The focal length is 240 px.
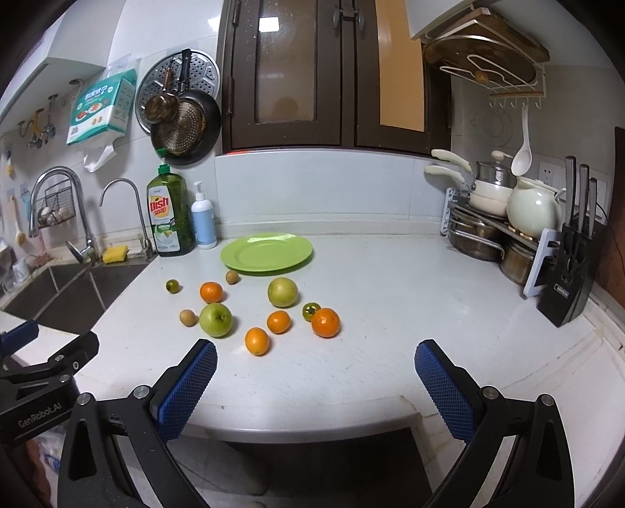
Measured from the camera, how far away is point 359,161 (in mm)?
637

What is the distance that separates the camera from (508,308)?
1.225ft

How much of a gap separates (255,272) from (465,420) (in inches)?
19.07

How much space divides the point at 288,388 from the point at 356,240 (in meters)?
0.507

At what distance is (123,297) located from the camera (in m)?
0.401

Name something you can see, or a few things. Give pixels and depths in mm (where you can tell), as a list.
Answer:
- knife block [572,274]
- empty green plate [266,251]: 593 mm
- pot rack [497,223]: 479 mm

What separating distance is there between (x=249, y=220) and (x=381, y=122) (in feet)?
1.712

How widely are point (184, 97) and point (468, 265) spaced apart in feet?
2.923

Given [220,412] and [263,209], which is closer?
[220,412]

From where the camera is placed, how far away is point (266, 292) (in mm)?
440

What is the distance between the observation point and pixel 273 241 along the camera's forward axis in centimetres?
64.1

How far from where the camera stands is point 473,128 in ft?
1.861

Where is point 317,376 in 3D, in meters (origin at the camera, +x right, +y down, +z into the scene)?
(0.002, 0.131, 0.274)

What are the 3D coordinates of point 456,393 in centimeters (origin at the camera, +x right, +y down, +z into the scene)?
(5.1, 4.5, 6.8)

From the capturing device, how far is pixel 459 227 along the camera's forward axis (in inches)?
23.44

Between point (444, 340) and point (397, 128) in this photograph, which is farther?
point (397, 128)

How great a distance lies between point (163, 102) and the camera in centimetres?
40.9

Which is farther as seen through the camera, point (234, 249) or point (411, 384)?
point (234, 249)
